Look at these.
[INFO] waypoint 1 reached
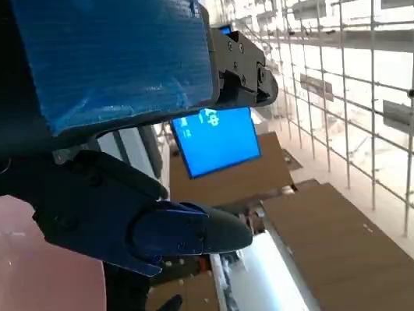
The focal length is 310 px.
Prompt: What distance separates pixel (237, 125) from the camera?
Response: Roughly 1.31 m

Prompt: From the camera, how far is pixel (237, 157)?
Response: Roughly 1.36 m

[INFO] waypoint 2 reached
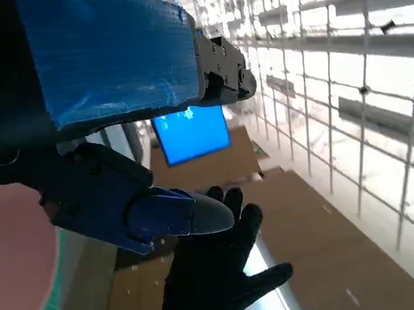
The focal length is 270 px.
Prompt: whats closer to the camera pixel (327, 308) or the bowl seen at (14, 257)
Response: The bowl seen at (14, 257)

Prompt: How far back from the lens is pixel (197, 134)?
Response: Roughly 1.32 m

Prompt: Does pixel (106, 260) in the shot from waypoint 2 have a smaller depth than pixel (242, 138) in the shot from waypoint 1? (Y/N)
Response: N

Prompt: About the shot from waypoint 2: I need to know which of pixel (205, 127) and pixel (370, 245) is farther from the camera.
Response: Pixel (370, 245)

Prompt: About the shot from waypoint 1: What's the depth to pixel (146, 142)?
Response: Roughly 1.18 m

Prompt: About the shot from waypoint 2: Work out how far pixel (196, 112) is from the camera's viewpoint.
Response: Roughly 1.28 m

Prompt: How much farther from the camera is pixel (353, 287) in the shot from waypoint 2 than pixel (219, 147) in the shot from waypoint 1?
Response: 0.71 m

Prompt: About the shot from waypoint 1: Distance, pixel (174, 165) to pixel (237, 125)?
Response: Roughly 2.87 m

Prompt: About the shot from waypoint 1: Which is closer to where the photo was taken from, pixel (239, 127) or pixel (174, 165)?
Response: Pixel (239, 127)

